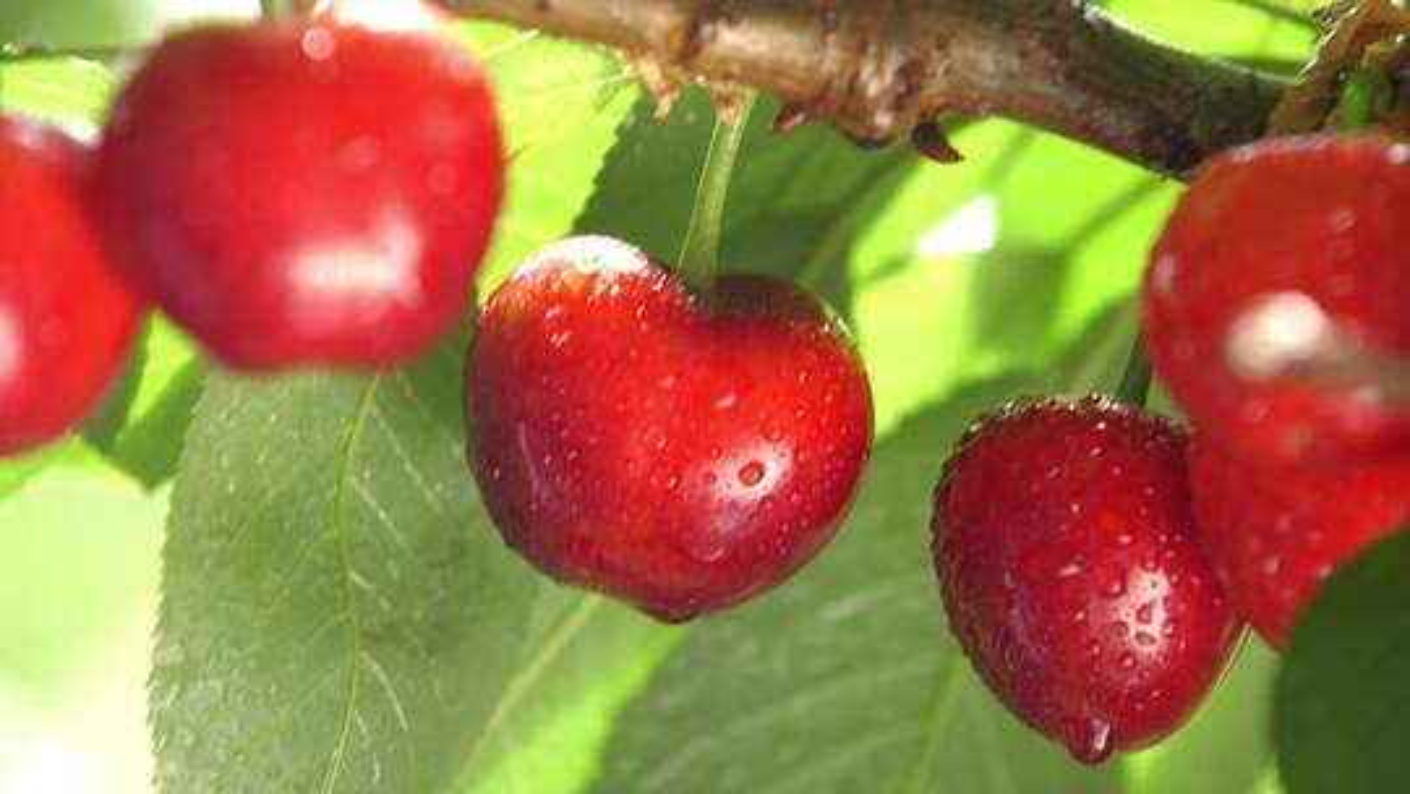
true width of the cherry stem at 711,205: 0.2cm
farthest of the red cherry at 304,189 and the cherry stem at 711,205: The cherry stem
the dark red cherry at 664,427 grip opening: 2.3cm
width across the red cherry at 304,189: 2.1cm
